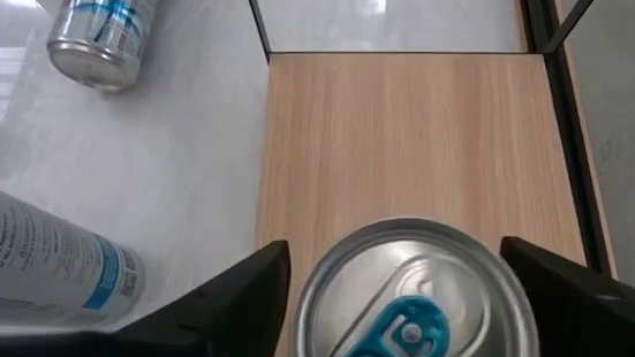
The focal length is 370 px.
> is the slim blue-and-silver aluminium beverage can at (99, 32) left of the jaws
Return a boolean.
true
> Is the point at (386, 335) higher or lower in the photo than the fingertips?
lower
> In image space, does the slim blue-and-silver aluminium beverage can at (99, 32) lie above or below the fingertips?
above
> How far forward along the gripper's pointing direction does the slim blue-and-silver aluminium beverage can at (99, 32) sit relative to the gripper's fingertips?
about 0.194 m
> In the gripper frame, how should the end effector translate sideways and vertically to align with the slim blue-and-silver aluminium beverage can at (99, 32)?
left: 0.196 m, up: 0.074 m
